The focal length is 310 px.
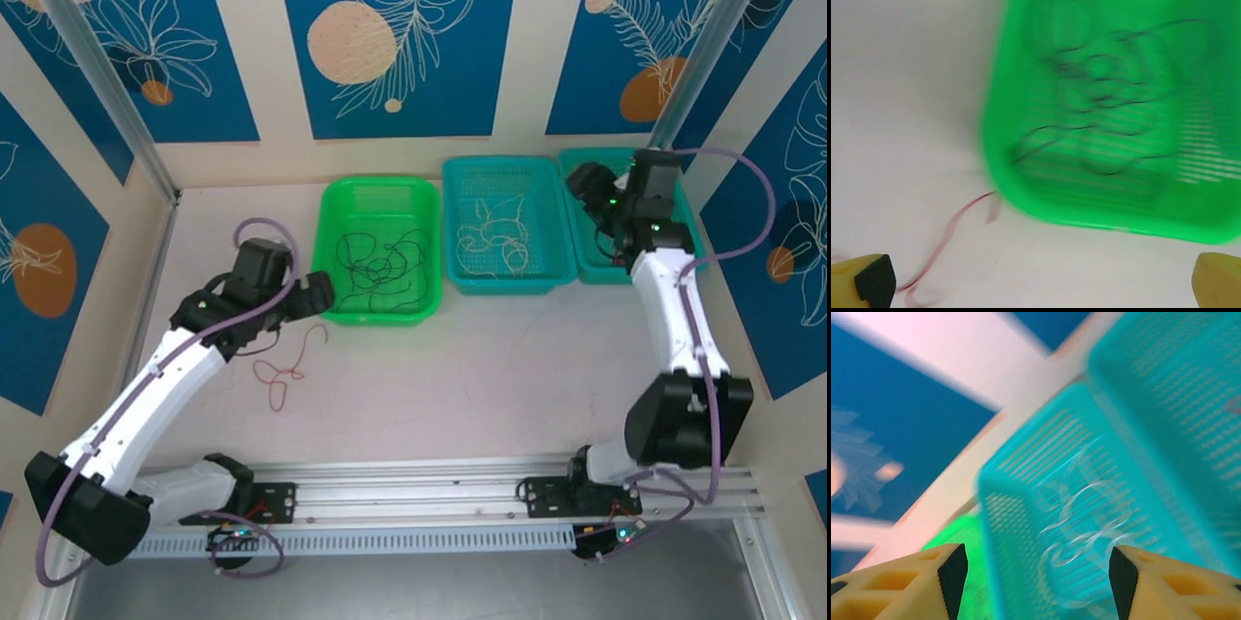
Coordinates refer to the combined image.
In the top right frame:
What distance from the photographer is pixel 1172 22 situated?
1.355ft

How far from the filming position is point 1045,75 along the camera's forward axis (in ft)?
1.131

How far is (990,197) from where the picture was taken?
30.7cm

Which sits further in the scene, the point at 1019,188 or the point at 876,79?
the point at 876,79

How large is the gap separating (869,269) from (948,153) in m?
0.229

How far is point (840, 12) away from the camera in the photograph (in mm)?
308

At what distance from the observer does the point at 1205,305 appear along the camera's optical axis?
88 mm

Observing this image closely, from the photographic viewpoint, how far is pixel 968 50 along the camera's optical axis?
33.5 centimetres

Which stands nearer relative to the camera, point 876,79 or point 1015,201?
point 1015,201

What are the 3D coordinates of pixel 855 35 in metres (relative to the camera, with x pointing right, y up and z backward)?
(-0.182, 0.119, -0.307)

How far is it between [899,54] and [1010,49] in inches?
5.65

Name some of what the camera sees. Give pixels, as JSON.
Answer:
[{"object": "red cable", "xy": [934, 257]}]

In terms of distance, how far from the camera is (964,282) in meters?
0.284

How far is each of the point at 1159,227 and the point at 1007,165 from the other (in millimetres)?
129

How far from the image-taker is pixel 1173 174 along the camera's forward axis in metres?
0.355

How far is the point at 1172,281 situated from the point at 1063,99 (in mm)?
237

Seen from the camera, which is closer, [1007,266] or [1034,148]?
[1007,266]

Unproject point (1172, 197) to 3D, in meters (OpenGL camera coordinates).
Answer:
(0.155, -0.049, -0.346)
